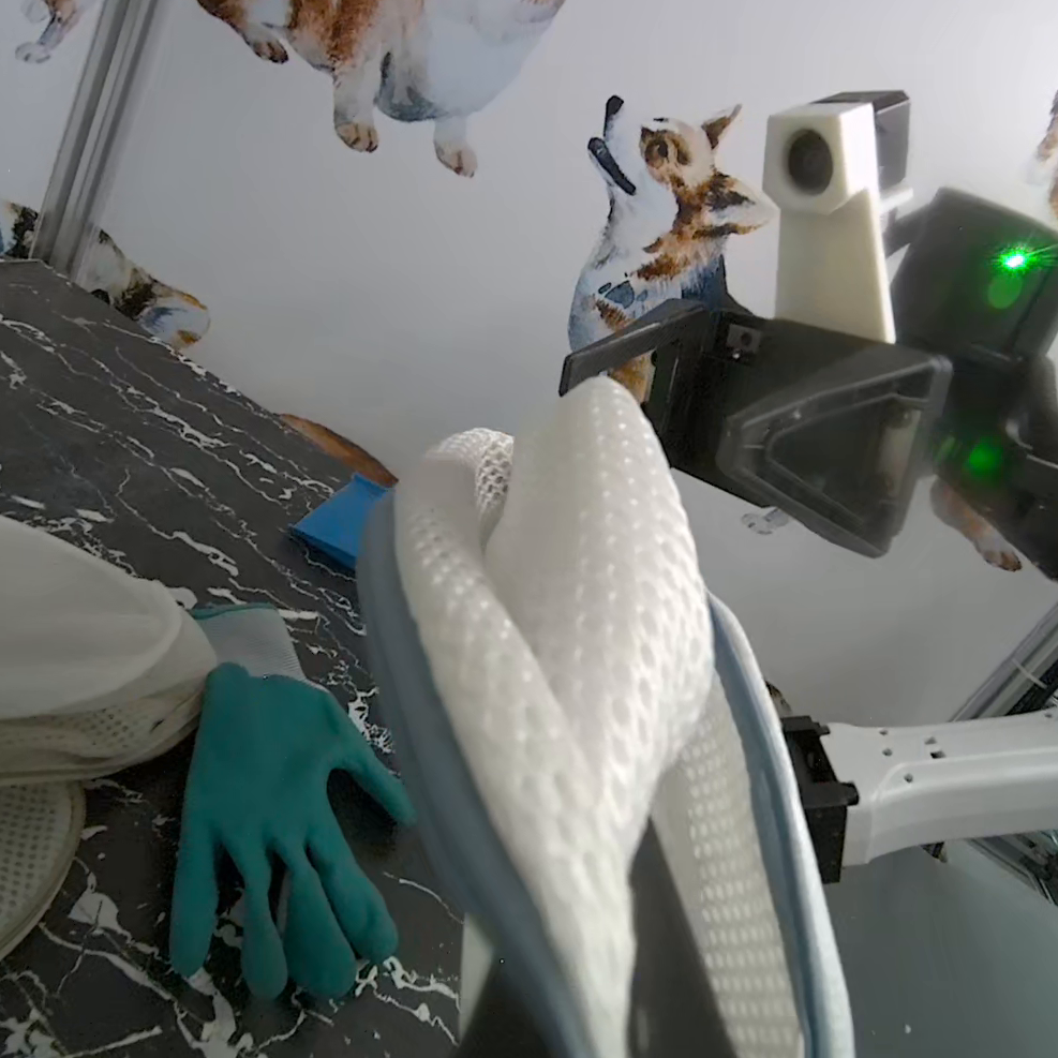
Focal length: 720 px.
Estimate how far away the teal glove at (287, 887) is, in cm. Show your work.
Real size ≈ 16.5 cm
Opposite edges: (273, 997), (315, 686)
Apparent size = √((315 − 273)² + (997 − 686)²) = 314 px
Distance = focal length × real size / apparent size = 720 × 16.5 / 314 = 37.8 cm
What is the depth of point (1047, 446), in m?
0.361
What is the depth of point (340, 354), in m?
0.752
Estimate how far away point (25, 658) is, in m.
0.325
